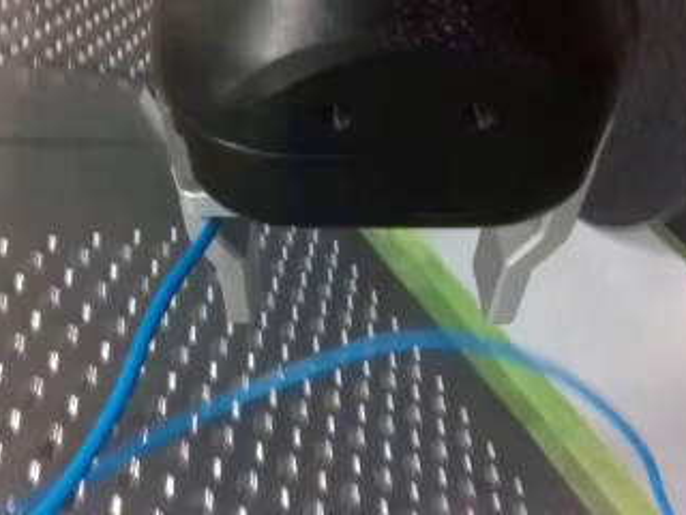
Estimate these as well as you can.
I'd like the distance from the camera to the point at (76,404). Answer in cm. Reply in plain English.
Seen from the camera, the point at (76,404) lies at a depth of 23.3 cm.
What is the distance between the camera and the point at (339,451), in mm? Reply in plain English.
The z-distance from the camera to the point at (339,451) is 275 mm.
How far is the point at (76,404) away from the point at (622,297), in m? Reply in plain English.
The 3D distance between the point at (76,404) and the point at (622,297) comes to 0.427 m.
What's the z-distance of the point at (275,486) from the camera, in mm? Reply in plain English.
The camera sees the point at (275,486) at a depth of 247 mm.
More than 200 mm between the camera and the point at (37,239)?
Yes
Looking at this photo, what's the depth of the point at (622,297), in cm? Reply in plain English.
From the viewpoint of this photo, the point at (622,297) is 52.0 cm away.
